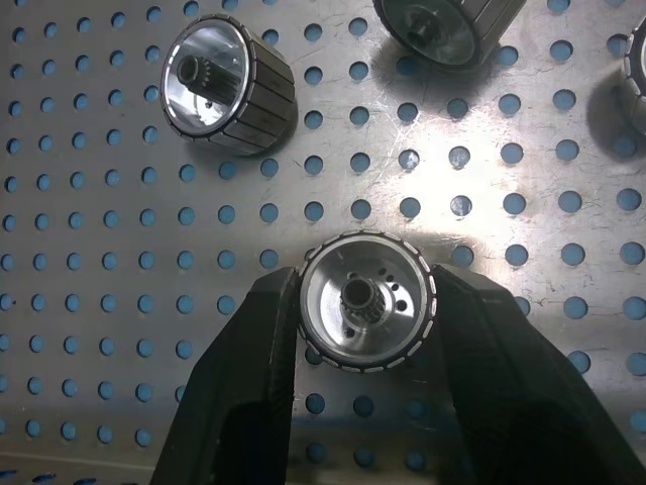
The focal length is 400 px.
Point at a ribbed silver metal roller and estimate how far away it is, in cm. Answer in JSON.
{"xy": [227, 85], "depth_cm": 11.5}
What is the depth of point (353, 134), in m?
0.127
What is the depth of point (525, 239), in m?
0.113
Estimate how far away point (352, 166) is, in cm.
12.7
